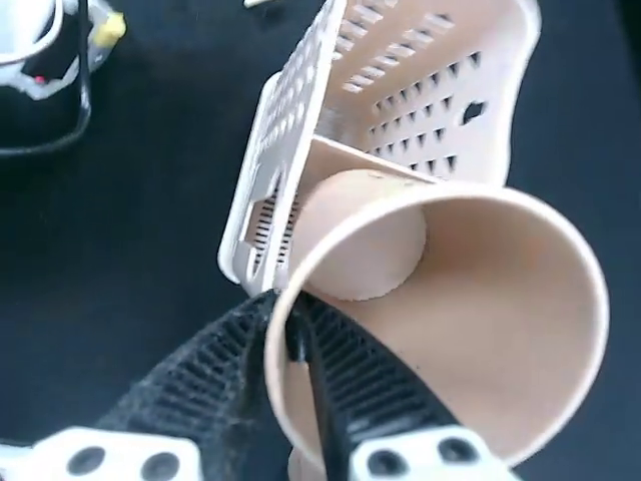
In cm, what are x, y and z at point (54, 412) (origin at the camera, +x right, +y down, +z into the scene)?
(-15.3, 10.5, 26.8)

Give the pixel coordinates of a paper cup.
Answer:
(471, 321)

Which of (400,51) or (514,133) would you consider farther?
(514,133)

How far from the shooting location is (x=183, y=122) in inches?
11.31

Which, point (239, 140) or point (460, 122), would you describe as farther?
point (239, 140)

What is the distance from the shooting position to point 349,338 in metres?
0.11

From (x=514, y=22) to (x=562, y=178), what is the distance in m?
0.25

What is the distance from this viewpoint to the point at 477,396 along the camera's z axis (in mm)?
147

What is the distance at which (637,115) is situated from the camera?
0.40m

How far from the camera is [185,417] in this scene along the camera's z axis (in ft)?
0.28

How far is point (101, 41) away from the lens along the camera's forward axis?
0.21 metres

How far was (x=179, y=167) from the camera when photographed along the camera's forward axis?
287 millimetres

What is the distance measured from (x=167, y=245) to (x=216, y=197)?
0.140 ft

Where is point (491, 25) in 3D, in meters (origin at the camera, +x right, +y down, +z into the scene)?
(0.070, -0.083, 0.181)

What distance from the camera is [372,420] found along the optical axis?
87 millimetres

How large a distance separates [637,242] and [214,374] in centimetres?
44.3

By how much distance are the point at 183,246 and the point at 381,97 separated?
0.498ft

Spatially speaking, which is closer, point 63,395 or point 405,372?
point 405,372
